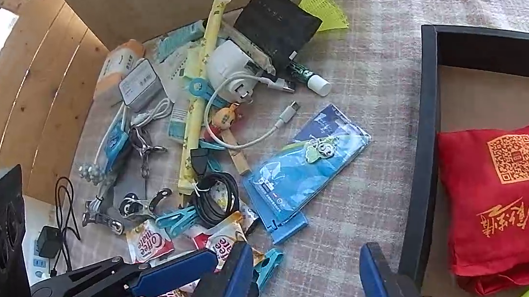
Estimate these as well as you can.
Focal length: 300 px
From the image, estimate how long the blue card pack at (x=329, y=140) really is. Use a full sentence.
Physically, the blue card pack at (x=329, y=140) is about 10.7 centimetres in length.

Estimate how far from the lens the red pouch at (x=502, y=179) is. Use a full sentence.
Judging by eye, the red pouch at (x=502, y=179) is 16.2 centimetres from the camera.

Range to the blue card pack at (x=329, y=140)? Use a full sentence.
The blue card pack at (x=329, y=140) is at a depth of 26.5 centimetres.

